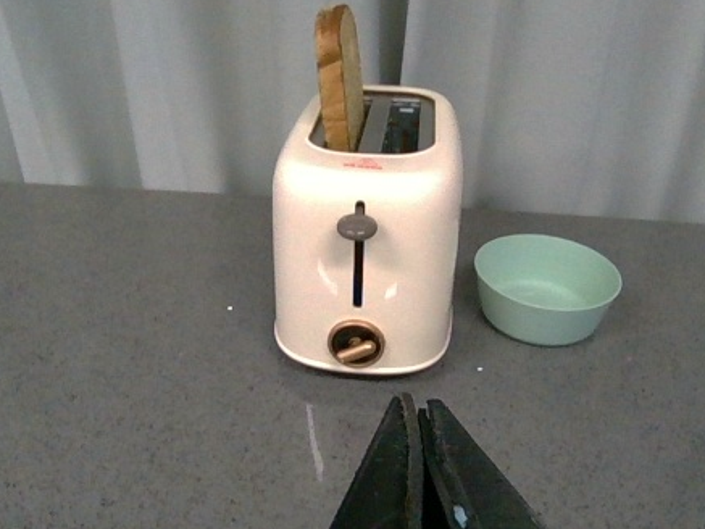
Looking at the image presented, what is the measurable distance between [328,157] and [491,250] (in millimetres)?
217

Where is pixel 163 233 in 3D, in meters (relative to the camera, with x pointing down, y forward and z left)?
(-0.033, 0.679, 0.198)

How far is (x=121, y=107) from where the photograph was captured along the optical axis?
0.73m

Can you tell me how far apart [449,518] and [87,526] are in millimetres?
349

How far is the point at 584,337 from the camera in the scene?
0.52 meters

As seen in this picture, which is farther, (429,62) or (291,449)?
(429,62)

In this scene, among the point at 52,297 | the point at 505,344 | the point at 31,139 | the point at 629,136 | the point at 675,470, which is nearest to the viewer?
the point at 675,470

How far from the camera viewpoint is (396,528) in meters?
0.07

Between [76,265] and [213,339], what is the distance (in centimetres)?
19.3

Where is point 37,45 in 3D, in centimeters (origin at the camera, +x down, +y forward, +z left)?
(-23.2, 68.8, 33.4)

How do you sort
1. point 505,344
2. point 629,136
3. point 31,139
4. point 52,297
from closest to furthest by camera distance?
1. point 505,344
2. point 52,297
3. point 629,136
4. point 31,139

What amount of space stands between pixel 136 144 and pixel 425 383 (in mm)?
466

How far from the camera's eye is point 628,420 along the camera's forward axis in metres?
0.44

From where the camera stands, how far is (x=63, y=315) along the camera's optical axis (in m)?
0.54

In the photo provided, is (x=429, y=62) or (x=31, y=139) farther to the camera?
(x=31, y=139)

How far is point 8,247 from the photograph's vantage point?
2.127 feet

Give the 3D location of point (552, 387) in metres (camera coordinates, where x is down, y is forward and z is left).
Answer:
(0.091, 0.473, -0.148)

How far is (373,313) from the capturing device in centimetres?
43.0

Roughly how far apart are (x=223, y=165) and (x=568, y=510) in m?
0.54

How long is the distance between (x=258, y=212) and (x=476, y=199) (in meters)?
0.25

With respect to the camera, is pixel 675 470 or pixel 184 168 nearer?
pixel 675 470

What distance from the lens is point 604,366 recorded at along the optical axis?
0.49 m

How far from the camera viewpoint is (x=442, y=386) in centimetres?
47.2
